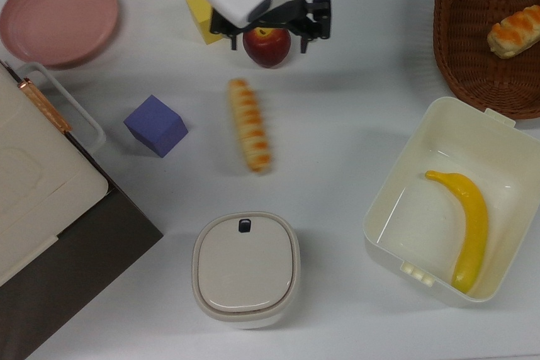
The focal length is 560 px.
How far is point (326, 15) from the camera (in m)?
0.677
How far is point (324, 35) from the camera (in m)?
0.720
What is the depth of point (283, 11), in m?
0.620
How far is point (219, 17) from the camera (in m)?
0.670
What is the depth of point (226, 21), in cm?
70.4
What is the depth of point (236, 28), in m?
0.690
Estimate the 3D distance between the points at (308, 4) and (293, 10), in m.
0.055
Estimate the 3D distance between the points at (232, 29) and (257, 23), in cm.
4.4
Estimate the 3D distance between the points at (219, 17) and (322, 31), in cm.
12.8
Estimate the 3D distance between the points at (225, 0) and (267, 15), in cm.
8.3
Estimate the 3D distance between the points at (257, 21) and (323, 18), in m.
0.079
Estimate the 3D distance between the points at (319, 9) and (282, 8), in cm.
7.4
